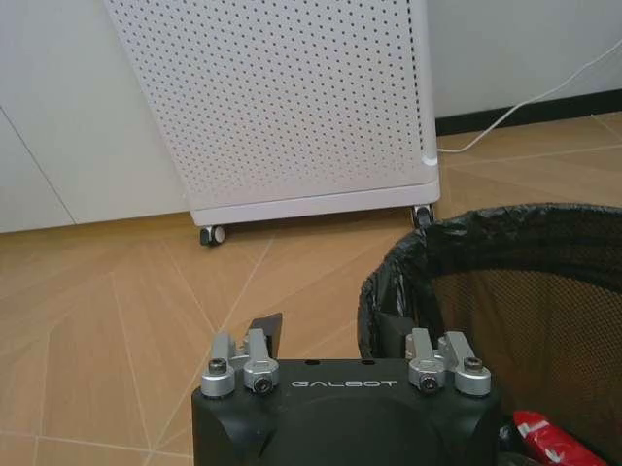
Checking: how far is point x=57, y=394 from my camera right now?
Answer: 63.2 cm.
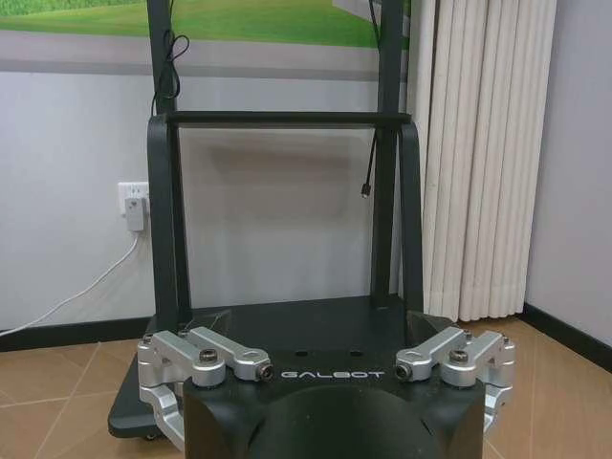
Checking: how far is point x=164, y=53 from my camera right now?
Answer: 76.6 cm.
